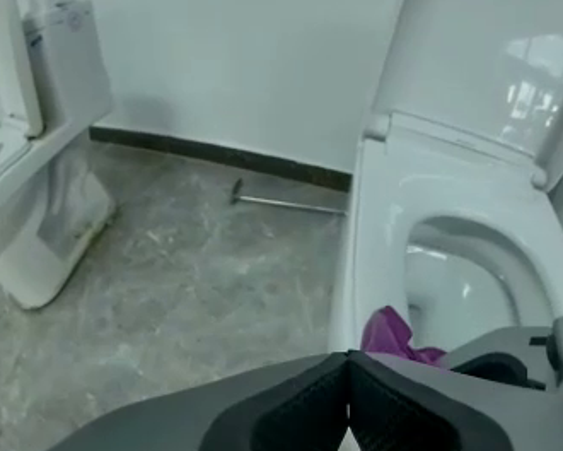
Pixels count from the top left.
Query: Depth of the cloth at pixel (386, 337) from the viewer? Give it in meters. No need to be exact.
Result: around 0.18 meters
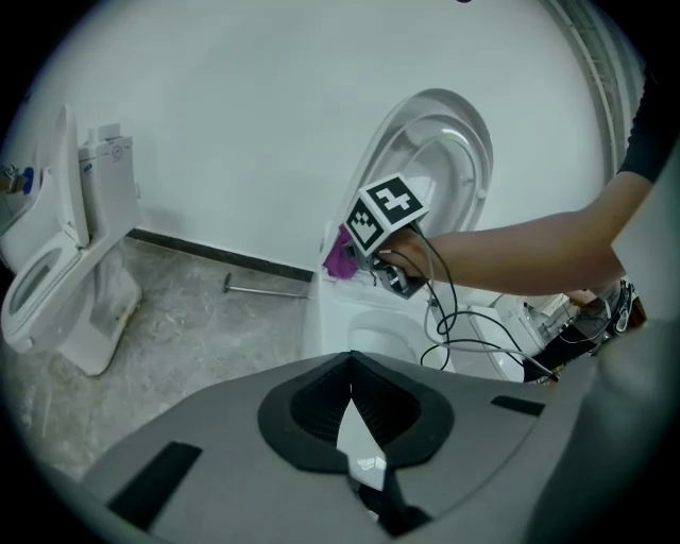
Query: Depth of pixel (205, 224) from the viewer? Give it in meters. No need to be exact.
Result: around 0.68 meters
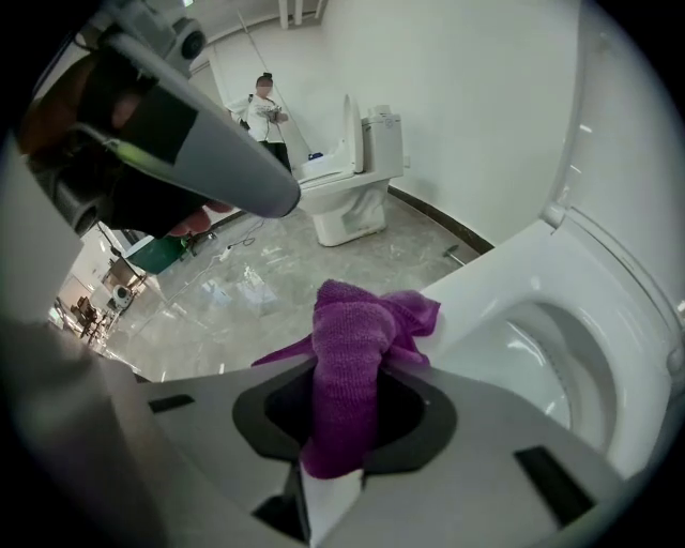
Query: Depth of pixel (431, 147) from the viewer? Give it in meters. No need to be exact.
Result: around 0.80 meters
